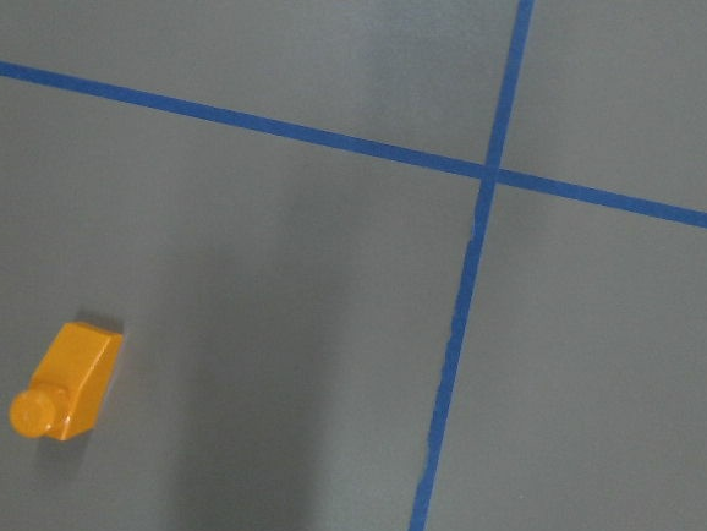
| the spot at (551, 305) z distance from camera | 374 mm |
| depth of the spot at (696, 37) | 383 mm |
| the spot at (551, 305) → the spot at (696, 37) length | 211 mm |
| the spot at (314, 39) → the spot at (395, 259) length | 162 mm |
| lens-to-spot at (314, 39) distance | 387 mm |
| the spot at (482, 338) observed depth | 373 mm |
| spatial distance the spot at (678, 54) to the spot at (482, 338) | 237 mm |
